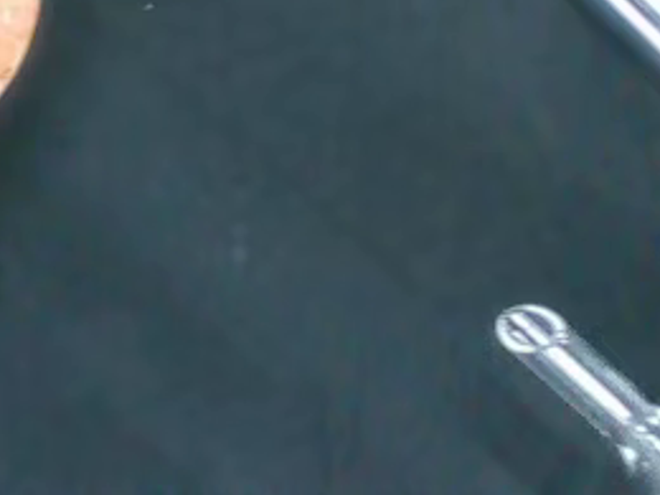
<question>Which of the spot at pixel (574, 36) or the spot at pixel (97, 272) is the shorter distance from the camera? Answer in a sentence.</question>
<answer>Of the spot at pixel (574, 36) and the spot at pixel (97, 272), the one in front from the camera's view is the spot at pixel (97, 272).</answer>
<question>If I'm looking through this camera, how far away is the spot at pixel (79, 19)? Answer in a sentence.</question>
<answer>Along the camera's viewing axis, the spot at pixel (79, 19) is 11.8 inches out.</answer>
<question>what depth is the spot at pixel (257, 359) at
Answer in a sentence.</question>
<answer>The spot at pixel (257, 359) sits 11.8 inches from the camera.</answer>
<question>Please tell me the depth of the spot at pixel (633, 163) as seen from the camera. Answer in a sentence.</question>
<answer>Looking through the camera, the spot at pixel (633, 163) is about 14.1 inches away.</answer>
<question>Distance of the spot at pixel (74, 239) from the lens? Answer in a sentence.</question>
<answer>From where the picture was taken, the spot at pixel (74, 239) is about 11.4 inches away.</answer>
<question>Report the depth value at the spot at pixel (46, 72). Answer in a sentence.</question>
<answer>In camera coordinates, the spot at pixel (46, 72) has a depth of 11.6 inches.</answer>
